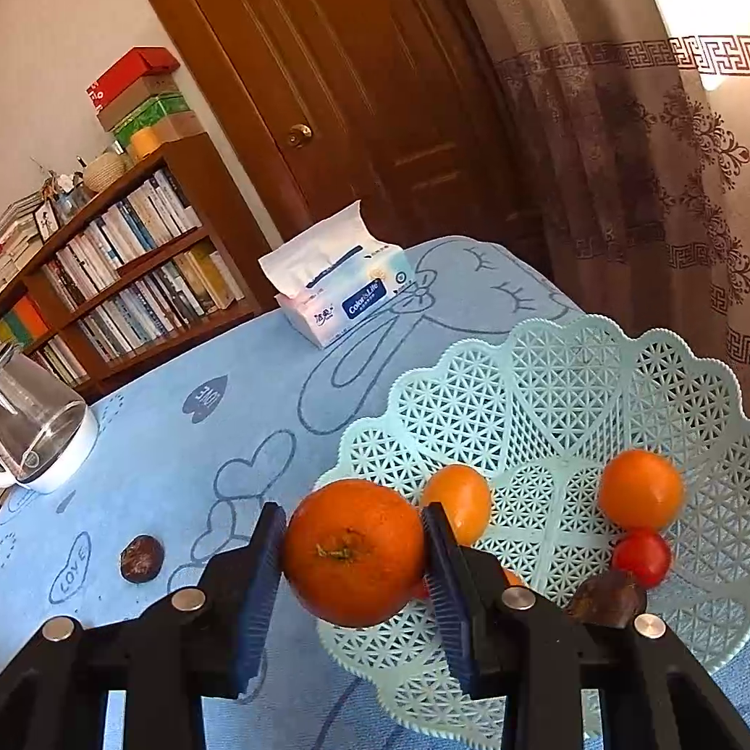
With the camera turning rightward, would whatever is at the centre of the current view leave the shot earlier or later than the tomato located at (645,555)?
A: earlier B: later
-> A
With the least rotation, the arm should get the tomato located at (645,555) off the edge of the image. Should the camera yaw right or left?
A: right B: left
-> B
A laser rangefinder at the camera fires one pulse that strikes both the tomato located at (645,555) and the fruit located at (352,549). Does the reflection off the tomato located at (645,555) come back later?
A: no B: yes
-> B
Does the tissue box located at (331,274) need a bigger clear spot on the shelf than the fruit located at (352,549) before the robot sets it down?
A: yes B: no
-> A
